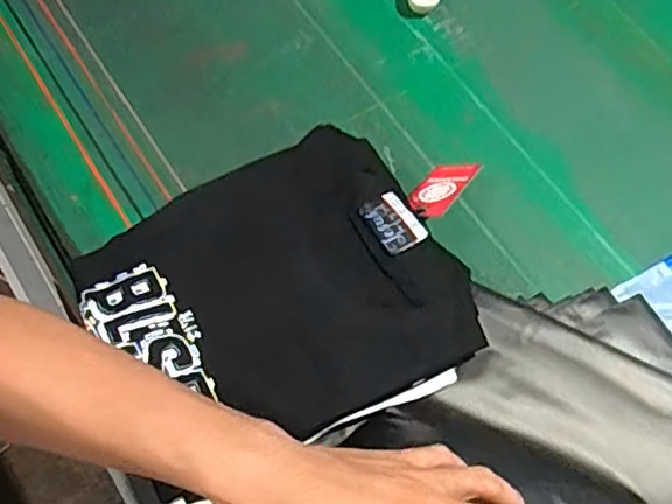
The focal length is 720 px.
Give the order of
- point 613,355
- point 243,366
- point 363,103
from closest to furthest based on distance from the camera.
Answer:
point 243,366 → point 613,355 → point 363,103

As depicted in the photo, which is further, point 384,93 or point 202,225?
point 384,93

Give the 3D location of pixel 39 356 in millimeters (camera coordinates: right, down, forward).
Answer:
(-161, 57, 371)

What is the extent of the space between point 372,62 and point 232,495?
0.530m

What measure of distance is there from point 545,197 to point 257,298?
31.1cm

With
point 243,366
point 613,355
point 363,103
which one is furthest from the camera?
point 363,103

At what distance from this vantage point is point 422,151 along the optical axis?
72.5 cm

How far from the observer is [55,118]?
71.2 cm

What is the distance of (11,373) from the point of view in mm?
361

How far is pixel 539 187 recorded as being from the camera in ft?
2.345

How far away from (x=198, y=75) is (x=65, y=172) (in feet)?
0.562

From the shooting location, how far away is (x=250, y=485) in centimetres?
35.6

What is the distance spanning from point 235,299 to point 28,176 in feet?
0.951

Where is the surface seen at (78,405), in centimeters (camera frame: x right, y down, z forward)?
(-13.8, 8.2, 36.6)

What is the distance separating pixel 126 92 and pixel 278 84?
0.158m

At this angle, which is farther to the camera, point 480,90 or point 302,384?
point 480,90

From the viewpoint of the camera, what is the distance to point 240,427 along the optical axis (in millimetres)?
374

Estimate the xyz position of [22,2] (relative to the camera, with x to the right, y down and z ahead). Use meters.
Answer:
(-0.336, -0.264, 0.765)

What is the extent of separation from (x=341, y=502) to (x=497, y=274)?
360 millimetres

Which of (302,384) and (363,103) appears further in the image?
(363,103)

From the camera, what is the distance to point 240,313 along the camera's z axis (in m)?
0.558

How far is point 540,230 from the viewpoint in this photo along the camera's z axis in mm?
704

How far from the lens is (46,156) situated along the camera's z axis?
697mm
